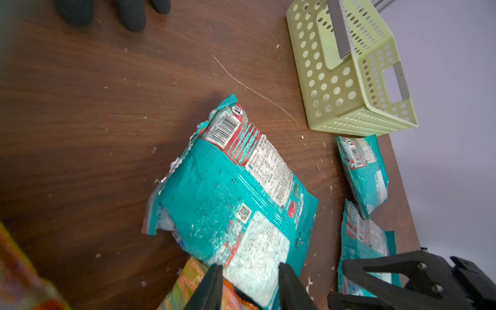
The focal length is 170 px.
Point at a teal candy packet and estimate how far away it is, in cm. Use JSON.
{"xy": [230, 193], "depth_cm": 13.6}
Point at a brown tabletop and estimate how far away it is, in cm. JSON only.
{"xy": [80, 134], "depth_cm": 11.3}
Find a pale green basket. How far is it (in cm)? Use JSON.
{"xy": [349, 80], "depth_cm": 21.3}
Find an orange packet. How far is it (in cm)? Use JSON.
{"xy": [187, 284], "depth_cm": 11.1}
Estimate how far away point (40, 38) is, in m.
0.111
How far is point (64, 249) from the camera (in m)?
0.099
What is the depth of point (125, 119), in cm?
13.0
